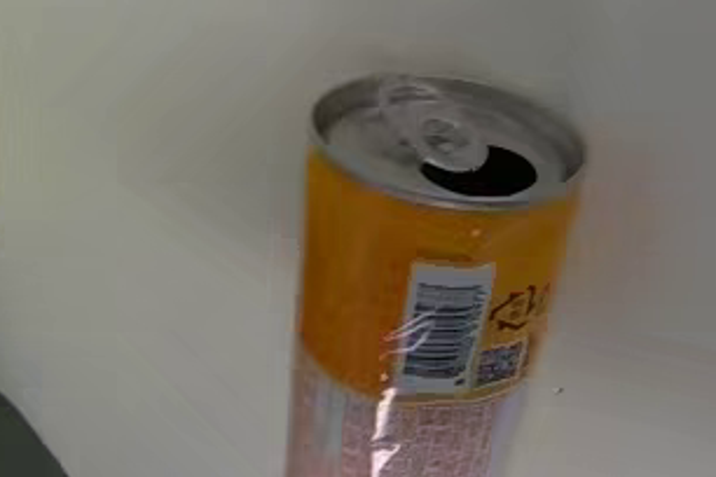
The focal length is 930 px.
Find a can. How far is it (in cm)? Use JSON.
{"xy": [431, 246], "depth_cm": 15.7}
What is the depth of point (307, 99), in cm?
22.0
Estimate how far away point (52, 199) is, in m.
0.298
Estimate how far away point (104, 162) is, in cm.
27.5
